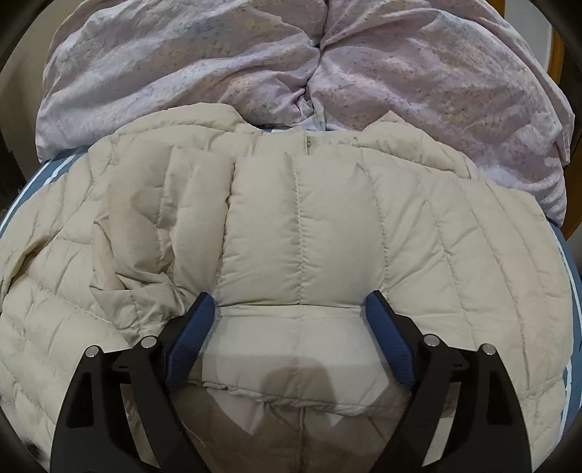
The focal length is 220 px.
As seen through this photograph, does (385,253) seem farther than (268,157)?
No

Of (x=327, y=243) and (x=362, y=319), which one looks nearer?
(x=362, y=319)

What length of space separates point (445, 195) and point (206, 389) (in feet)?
0.74

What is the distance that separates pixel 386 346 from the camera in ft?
0.27

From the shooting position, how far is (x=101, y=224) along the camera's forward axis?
80mm

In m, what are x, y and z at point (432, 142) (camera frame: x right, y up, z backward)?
(0.153, 0.102, -0.192)

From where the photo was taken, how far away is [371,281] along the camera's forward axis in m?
0.12

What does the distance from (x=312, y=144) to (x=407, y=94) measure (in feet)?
0.47

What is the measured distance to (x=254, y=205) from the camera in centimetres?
13.3

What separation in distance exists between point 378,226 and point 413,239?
27mm

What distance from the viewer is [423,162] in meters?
0.19

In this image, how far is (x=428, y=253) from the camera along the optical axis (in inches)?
5.13

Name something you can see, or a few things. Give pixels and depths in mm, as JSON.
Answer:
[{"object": "lilac duvet", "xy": [254, 61], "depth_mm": 199}]

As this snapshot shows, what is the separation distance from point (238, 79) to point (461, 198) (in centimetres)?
27.0

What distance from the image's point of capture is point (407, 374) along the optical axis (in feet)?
0.20

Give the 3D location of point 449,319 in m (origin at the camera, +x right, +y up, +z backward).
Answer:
(0.092, -0.048, -0.099)

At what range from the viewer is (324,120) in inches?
9.70
